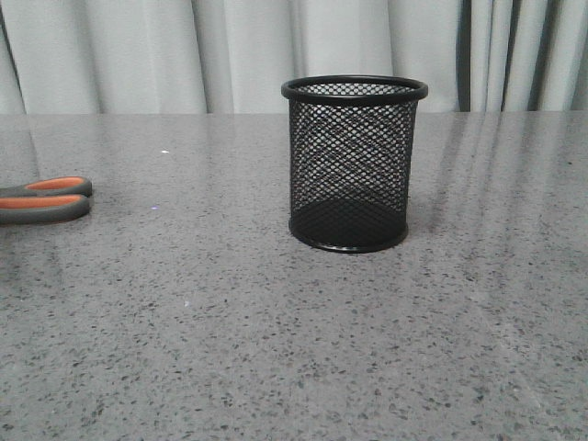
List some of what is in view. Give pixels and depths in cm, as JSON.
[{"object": "grey-white curtain", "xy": [76, 56], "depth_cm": 64.0}, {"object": "black mesh pen bucket", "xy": [352, 171], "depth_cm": 25.9}]
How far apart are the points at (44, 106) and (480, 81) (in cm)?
64.2
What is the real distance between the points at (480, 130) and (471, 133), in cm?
1.3
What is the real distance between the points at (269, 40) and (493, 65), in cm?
32.8
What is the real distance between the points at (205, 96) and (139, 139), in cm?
12.9
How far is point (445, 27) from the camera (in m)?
0.656
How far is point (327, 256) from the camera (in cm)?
28.0
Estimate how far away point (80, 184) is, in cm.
38.0
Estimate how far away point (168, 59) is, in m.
0.638
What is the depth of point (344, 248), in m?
0.280
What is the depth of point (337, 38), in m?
0.634
